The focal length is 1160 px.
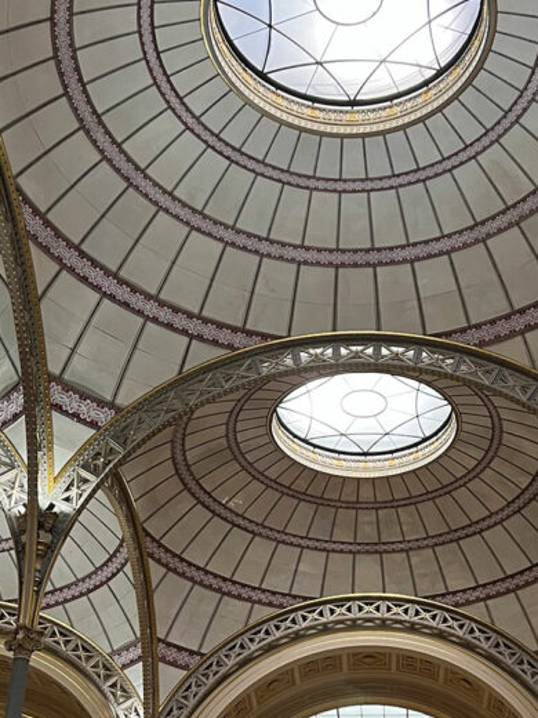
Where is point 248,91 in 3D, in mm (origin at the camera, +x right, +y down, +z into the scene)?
(-266, -3842, 17388)

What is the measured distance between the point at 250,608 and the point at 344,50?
11.0 metres

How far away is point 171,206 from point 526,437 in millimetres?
7633

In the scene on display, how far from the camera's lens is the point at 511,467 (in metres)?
21.5

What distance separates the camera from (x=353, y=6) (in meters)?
17.4

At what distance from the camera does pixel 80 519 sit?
2276 cm

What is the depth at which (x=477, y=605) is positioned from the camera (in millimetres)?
22602

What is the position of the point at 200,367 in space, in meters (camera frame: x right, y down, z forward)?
(-1.05, 0.16, 18.35)

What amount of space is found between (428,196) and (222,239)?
3237 mm

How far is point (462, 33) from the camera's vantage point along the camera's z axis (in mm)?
16949

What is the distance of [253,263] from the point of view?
60.7 feet

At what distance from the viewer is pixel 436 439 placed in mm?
22436

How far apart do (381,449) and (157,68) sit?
9.54 meters

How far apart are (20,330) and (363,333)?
16.8 ft

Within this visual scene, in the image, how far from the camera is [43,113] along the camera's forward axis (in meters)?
16.5

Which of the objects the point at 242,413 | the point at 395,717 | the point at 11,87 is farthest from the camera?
the point at 395,717

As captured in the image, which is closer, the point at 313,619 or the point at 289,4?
the point at 289,4

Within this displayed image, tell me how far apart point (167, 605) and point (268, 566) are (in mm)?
2152

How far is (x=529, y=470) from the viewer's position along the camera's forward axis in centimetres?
2135

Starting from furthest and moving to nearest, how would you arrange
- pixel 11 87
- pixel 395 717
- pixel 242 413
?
pixel 395 717 > pixel 242 413 > pixel 11 87

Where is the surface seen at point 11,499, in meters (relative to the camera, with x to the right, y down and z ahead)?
(-3.86, 2.13, 17.77)

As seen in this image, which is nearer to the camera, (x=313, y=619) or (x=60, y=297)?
(x=60, y=297)

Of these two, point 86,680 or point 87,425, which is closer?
point 87,425
